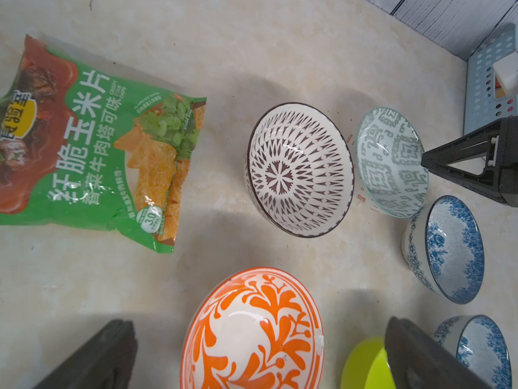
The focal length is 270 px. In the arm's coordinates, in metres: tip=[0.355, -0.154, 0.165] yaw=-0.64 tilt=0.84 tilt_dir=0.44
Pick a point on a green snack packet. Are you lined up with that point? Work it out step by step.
Green snack packet: pixel (66, 148)
Spot straight below the gripper: (165, 276)
Gap right in the image ≈ -0.077 m
Gap up in the image ≈ 0.081 m
Image right, in the arm's axes = (cos(yaw), sin(yaw)) = (cos(-0.64), sin(-0.64)) = (0.802, -0.597)
Image up, in the arm's axes = (-sin(yaw), cos(yaw)) = (0.597, 0.802)
Move = gap right * image right + gap up * image up = -0.077 * (0.802, -0.597) + 0.081 * (0.597, 0.802) = (-0.013, 0.111) m
Goal = tip + move = (0.355, -0.154) + (-0.013, 0.111) = (0.342, -0.043) m
Length of the move = sqrt((-0.013)^2 + 0.111^2) = 0.112 m
Lined up (within 0.02 m)? 0.112 >= 0.02, so no
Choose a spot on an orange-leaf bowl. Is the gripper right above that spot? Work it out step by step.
Orange-leaf bowl: pixel (252, 339)
Spot straight below the gripper: (165, 276)
Gap right in the image ≈ 0.075 m
Gap up in the image ≈ -0.050 m
Image right, in the arm's axes = (cos(yaw), sin(yaw)) = (cos(-0.64), sin(-0.64)) = (0.802, -0.597)
Image up, in the arm's axes = (-sin(yaw), cos(yaw)) = (0.597, 0.802)
Move = gap right * image right + gap up * image up = 0.075 * (0.802, -0.597) + (-0.050) * (0.597, 0.802) = (0.030, -0.085) m
Goal = tip + move = (0.355, -0.154) + (0.030, -0.085) = (0.385, -0.239) m
Length of the move = sqrt(0.030^2 + (-0.085)^2) = 0.090 m
Lined up (within 0.02 m)? 0.090 >= 0.02, so no
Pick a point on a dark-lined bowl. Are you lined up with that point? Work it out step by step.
Dark-lined bowl: pixel (299, 169)
Spot straight below the gripper: (165, 276)
Gap right in the image ≈ 0.115 m
Gap up in the image ≈ 0.092 m
Image right, in the arm's axes = (cos(yaw), sin(yaw)) = (cos(-0.64), sin(-0.64)) = (0.802, -0.597)
Image up, in the arm's axes = (-sin(yaw), cos(yaw)) = (0.597, 0.802)
Move = gap right * image right + gap up * image up = 0.115 * (0.802, -0.597) + 0.092 * (0.597, 0.802) = (0.147, 0.005) m
Goal = tip + move = (0.355, -0.154) + (0.147, 0.005) = (0.502, -0.149) m
Length of the move = sqrt(0.147^2 + 0.005^2) = 0.147 m
Lined up (within 0.02 m)? 0.147 >= 0.02, so no
